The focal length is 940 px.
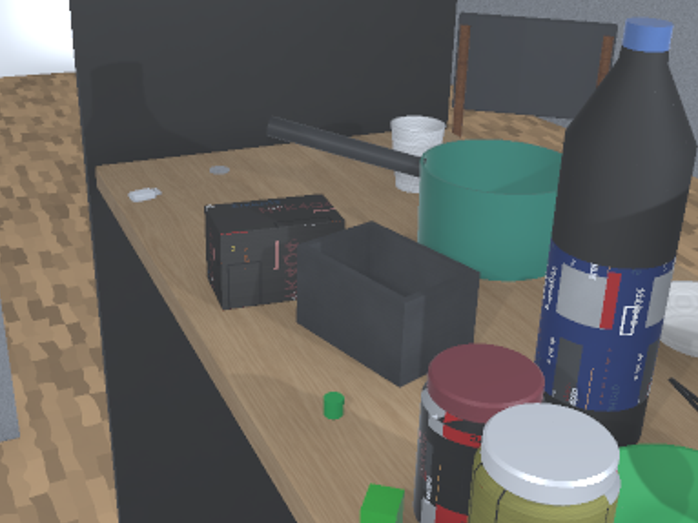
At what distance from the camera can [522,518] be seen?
0.467 m

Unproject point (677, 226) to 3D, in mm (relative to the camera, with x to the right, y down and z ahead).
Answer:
(222, -23, 628)

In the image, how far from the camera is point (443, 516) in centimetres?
59.2

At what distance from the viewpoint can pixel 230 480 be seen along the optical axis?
1517 mm

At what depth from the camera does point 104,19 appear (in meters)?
1.139

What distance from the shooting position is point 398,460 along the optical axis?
0.685 m

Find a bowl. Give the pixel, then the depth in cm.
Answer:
(695, 516), 63.2 cm

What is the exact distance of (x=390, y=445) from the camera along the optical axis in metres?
0.700

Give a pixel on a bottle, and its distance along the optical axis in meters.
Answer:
(616,235), 0.618 meters

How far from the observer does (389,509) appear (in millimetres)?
584

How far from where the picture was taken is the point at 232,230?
0.851 metres
